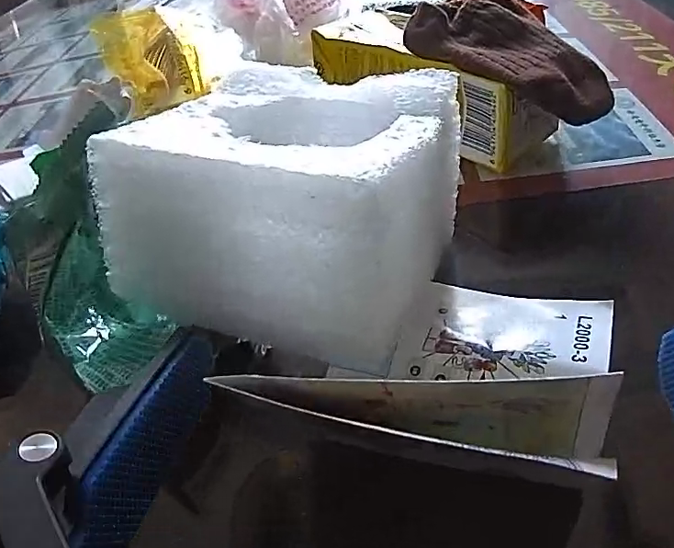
Question: Given the spot at column 264, row 444 and the spot at column 25, row 311, return the one farther from the camera. Tell me briefly.
Answer: The spot at column 25, row 311, by depth.

Question: Given the spot at column 105, row 400 and the spot at column 212, row 427, return the one farther from the camera. Tell me briefly.
Answer: The spot at column 212, row 427, by depth.

Question: distance from camera to the spot at column 392, row 327? Roughly is fine. Tell me briefly.
Answer: About 13 cm.

Question: How far away from the viewer does the spot at column 393, row 232 sit? Roughly is fine. Tell me briefly.
Answer: Roughly 12 cm from the viewpoint.

Question: Tell me how far it is between the spot at column 392, row 327 and the spot at column 393, row 232. Roughly is fine. Tell me briefly.
Answer: About 2 cm.

Question: Depth of the spot at column 431, row 473 from the viewer? Roughly is fine. Tell me briefly.
Answer: 13 cm or so.

Question: how far away is the spot at column 105, row 400 from the spot at column 264, row 444
Roughly is fine. Tell me briefly.
Answer: That's roughly 6 cm.

